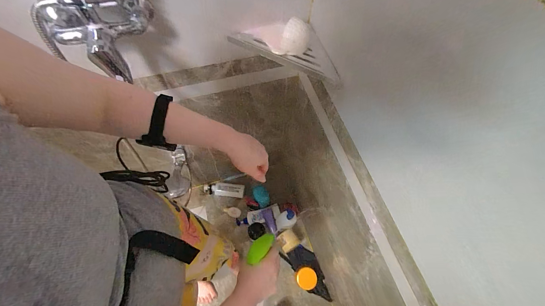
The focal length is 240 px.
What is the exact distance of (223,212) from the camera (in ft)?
4.706

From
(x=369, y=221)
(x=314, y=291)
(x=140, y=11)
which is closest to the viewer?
(x=140, y=11)

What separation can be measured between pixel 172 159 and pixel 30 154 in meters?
0.906

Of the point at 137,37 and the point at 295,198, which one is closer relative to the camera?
the point at 137,37

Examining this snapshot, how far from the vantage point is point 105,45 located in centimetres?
44.9

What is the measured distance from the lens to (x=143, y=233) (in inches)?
14.41

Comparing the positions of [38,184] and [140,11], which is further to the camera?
[140,11]

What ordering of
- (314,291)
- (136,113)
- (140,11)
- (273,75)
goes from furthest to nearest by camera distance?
(314,291) > (273,75) > (140,11) > (136,113)

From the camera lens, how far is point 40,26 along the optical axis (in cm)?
44.5

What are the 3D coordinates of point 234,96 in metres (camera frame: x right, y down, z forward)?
(-0.137, -0.205, 0.866)

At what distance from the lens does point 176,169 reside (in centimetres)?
99.0

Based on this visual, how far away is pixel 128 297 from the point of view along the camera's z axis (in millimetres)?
331

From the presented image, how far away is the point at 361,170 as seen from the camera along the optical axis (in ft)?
1.984

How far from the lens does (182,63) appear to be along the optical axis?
26.19 inches

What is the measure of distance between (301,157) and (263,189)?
0.373 m

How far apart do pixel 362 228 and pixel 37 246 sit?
68.5cm

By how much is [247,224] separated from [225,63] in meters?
0.959

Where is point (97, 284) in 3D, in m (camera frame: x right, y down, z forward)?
(-0.168, 0.127, 0.230)

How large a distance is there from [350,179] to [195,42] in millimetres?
555

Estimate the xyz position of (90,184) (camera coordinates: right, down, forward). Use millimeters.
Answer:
(-183, 32, 241)

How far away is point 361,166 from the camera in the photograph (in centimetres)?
60.3

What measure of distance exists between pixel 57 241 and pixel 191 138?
26.1cm

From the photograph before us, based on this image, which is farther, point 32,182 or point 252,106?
point 252,106
